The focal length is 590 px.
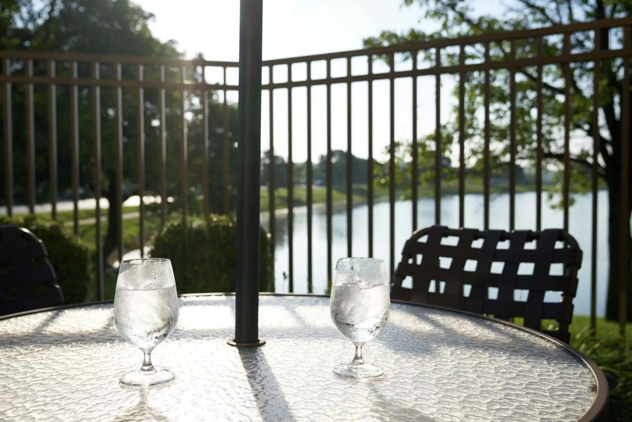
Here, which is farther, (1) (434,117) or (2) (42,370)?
(1) (434,117)

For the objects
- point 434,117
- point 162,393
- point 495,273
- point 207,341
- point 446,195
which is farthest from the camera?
point 446,195

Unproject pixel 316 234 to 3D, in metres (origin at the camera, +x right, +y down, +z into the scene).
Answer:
(0.00, 0.17, 4.18)

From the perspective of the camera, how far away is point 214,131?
18203 mm

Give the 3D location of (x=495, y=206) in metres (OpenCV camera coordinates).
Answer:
(2.86, -0.07, 9.40)

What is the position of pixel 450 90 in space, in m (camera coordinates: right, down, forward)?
(1.86, -1.68, 8.19)

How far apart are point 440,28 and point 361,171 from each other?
15.5 ft

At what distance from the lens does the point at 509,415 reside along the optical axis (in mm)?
685

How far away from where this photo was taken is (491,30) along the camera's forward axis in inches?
297

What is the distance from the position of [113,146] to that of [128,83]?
9.95 metres

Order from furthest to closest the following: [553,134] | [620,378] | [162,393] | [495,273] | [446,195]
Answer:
[553,134] > [446,195] > [620,378] > [495,273] > [162,393]

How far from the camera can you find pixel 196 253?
331 centimetres

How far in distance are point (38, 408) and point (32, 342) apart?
351 mm

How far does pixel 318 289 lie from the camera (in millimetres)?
3941

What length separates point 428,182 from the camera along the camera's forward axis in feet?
26.4

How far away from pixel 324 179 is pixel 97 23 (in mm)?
11428

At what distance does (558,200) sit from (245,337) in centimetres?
908

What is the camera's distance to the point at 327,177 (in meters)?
3.46

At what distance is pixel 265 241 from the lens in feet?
11.2

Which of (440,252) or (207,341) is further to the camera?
(440,252)

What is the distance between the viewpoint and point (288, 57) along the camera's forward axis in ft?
11.3

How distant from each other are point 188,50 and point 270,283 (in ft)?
41.5

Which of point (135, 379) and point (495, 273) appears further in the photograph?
point (495, 273)
